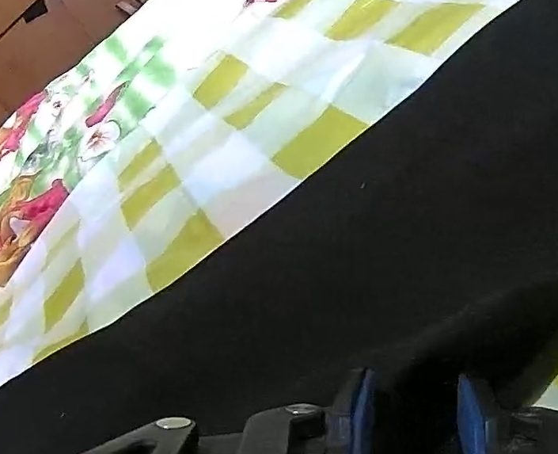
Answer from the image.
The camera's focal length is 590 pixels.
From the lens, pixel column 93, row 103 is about 93.8 cm away.
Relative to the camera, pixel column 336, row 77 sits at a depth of 42.4 cm.
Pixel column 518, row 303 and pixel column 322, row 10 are 42.7 cm apart.
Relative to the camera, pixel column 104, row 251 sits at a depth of 46.4 cm.
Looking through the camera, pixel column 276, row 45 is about 54.5 cm away.
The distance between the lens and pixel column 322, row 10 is 53.0 cm.
